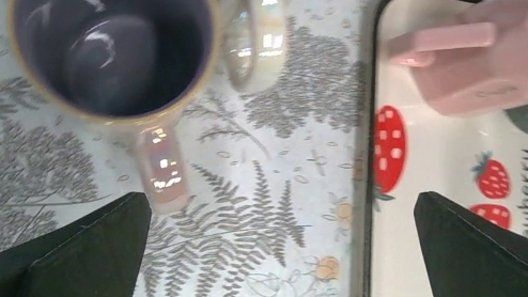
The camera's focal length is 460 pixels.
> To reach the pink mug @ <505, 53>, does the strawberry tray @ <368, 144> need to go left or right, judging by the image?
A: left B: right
B
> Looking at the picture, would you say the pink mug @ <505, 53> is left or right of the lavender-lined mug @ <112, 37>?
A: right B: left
A
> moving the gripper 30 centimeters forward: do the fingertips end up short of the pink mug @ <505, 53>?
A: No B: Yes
A
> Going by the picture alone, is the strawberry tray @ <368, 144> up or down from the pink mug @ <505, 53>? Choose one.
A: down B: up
A
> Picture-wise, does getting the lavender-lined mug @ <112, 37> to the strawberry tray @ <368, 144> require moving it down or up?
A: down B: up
A
